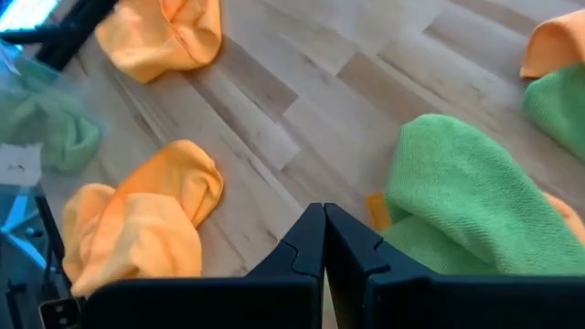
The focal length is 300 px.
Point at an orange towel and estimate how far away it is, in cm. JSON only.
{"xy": [555, 50], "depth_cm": 25.2}
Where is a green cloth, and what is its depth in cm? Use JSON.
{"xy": [478, 225], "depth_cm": 20.0}
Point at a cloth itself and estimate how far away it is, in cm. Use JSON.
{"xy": [131, 236], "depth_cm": 33.0}
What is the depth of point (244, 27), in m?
0.42
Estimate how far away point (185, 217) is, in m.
0.35
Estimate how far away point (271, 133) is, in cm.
35.8
